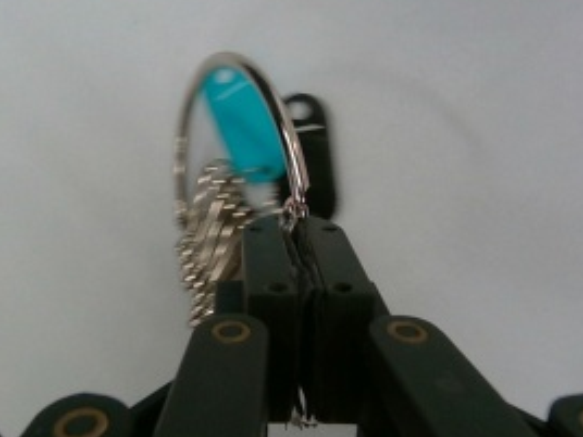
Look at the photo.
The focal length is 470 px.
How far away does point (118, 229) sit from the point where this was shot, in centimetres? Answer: 19 centimetres
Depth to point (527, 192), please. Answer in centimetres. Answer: 16 centimetres
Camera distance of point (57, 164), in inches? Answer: 7 inches
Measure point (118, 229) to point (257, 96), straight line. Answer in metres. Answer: 0.08 metres
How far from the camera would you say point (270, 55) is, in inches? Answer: 7 inches
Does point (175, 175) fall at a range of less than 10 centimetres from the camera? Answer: no
